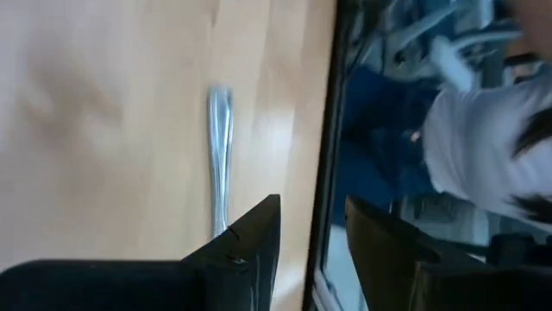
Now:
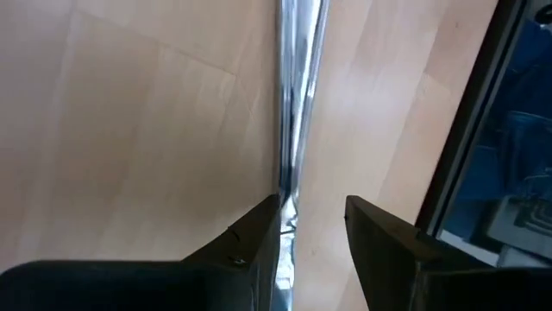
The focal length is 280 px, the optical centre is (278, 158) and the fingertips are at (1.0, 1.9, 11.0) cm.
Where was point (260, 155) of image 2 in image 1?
[202, 200]
